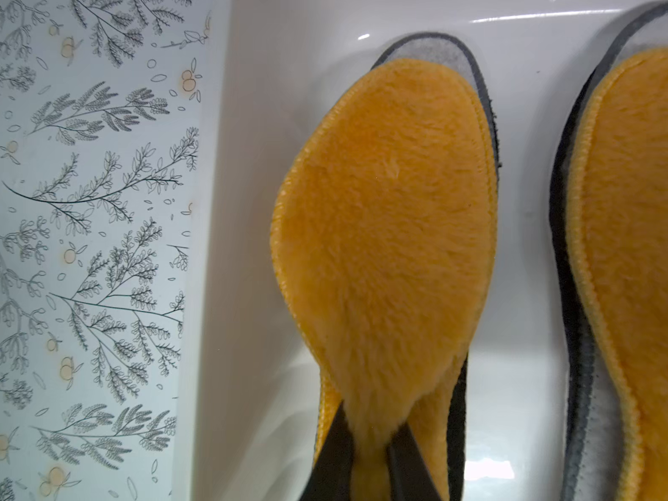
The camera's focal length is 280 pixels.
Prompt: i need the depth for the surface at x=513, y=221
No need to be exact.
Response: I'd say 128 mm.

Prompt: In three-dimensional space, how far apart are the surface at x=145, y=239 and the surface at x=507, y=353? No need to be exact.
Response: Best guess: 217 mm.

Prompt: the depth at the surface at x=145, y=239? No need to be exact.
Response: The depth is 194 mm.

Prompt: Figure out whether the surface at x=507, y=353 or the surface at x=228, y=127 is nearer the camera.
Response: The surface at x=228, y=127 is closer to the camera.

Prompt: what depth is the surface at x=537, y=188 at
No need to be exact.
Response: It's about 126 mm away.

